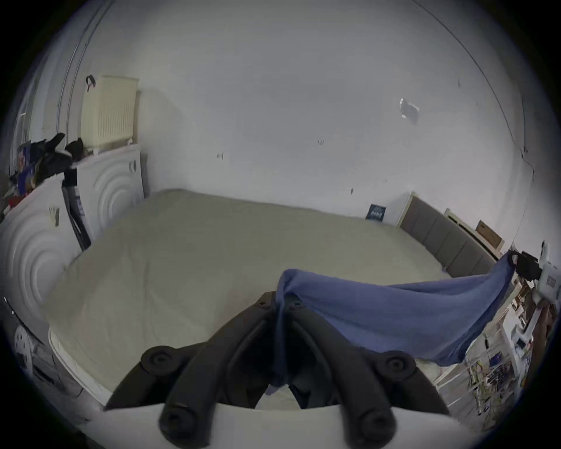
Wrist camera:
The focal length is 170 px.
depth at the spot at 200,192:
111 cm
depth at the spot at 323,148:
101 cm
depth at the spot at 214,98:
80 cm
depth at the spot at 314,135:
96 cm
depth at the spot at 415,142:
95 cm
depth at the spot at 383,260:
77 cm
